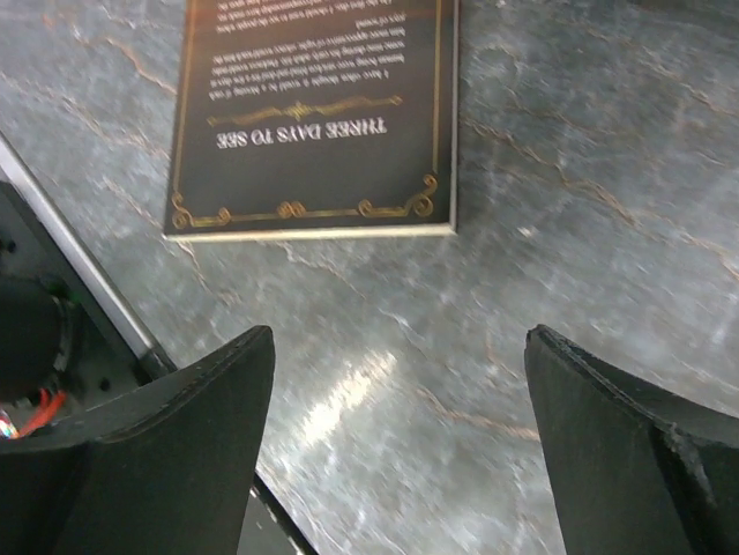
farther from lens, pixel (617, 392) or pixel (204, 42): pixel (204, 42)
depth of pixel (147, 419) (centimetres): 8.3
pixel (534, 24) z-depth (centimetres): 21.6
lens-to-pixel (239, 27) distance (centimetres): 25.6
pixel (147, 419) / pixel (617, 392) distance (centimetres): 8.2
pixel (177, 364) distance from viewpoint (centimetres): 25.1
camera depth of pixel (476, 184) (centimetres): 21.4
